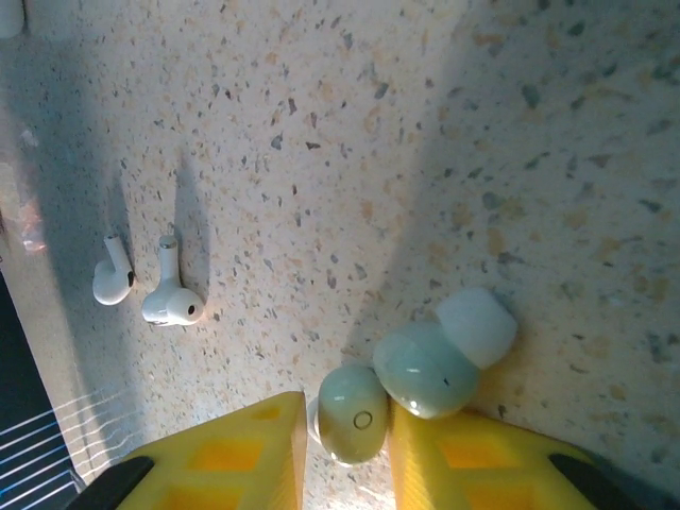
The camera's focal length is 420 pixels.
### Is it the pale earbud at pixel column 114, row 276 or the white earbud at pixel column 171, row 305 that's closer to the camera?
white earbud

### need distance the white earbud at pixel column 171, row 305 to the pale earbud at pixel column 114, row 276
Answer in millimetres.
62

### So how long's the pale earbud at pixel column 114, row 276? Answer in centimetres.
3.1

